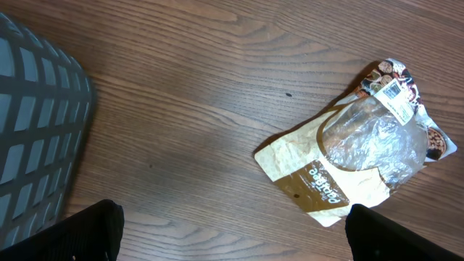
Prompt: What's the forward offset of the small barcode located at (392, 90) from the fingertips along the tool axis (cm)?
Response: 21.0

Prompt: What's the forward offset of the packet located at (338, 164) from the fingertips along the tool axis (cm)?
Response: 16.3

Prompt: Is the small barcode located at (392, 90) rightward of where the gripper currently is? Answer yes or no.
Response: Yes.

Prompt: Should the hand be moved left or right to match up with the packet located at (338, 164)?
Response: right

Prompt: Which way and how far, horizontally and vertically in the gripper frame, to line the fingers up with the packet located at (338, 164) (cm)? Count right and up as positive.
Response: [12.6, -8.6]

